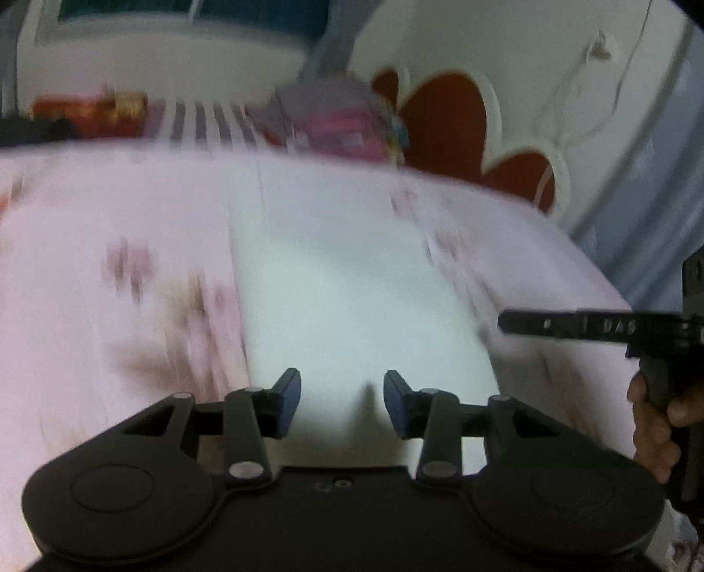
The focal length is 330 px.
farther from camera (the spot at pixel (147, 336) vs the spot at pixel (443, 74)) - The spot at pixel (443, 74).
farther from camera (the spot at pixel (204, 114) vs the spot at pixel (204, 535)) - The spot at pixel (204, 114).
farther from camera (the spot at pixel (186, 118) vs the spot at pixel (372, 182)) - The spot at pixel (186, 118).
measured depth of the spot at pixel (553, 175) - 89.8 centimetres.
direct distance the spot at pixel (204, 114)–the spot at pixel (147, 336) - 150.5 centimetres.
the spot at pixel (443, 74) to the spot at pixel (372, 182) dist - 119.0 centimetres.
